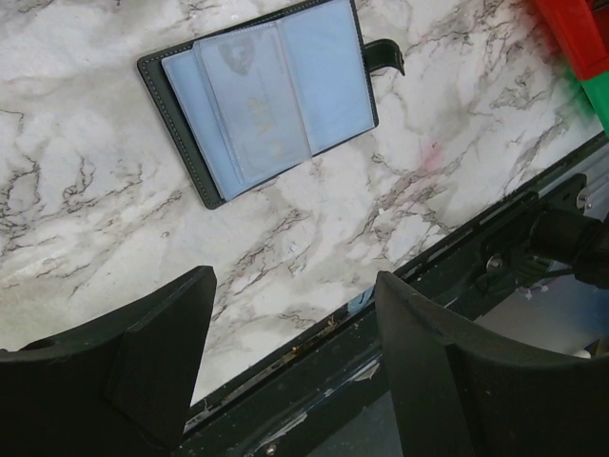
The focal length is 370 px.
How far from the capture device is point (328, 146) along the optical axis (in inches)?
11.56

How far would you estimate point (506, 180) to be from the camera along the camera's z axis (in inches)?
16.96

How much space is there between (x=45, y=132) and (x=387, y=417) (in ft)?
1.513

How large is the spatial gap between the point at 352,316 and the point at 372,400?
0.123 m

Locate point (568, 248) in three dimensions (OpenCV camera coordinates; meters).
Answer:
(0.306, 0.018, 0.431)

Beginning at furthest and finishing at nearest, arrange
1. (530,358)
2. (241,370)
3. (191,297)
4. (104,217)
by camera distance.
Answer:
(241,370) > (104,217) > (191,297) > (530,358)

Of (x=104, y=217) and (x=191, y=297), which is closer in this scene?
(x=191, y=297)

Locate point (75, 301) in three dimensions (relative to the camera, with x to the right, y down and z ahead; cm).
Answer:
(-15.5, 4.6, 24.8)

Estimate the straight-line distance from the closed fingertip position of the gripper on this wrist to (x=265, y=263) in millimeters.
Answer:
163

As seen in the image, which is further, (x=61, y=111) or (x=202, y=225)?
(x=202, y=225)

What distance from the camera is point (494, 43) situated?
0.353 metres

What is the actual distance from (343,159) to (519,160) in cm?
24.7

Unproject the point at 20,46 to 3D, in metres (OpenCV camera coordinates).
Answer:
(-0.150, -0.098, 0.193)

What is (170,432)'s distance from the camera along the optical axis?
104 millimetres

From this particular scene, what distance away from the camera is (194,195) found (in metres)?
0.263

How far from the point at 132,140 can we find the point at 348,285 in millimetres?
227

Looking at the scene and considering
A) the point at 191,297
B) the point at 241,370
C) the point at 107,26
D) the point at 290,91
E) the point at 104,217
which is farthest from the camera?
the point at 241,370

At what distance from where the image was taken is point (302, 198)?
1.005ft

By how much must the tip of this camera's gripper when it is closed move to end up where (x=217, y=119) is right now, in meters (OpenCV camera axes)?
(-0.052, -0.093, 0.093)

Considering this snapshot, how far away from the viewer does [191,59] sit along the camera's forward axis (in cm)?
22.5

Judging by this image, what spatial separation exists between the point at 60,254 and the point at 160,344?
0.600 ft

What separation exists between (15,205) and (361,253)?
0.266 meters

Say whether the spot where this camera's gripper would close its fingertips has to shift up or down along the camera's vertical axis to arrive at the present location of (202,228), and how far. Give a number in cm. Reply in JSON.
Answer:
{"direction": "up", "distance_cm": 2.2}

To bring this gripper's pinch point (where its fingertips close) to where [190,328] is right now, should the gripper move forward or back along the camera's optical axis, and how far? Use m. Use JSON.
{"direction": "back", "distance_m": 0.030}

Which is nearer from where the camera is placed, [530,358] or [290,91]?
[530,358]

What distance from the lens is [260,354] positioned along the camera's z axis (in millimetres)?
338

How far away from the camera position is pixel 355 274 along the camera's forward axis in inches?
14.30
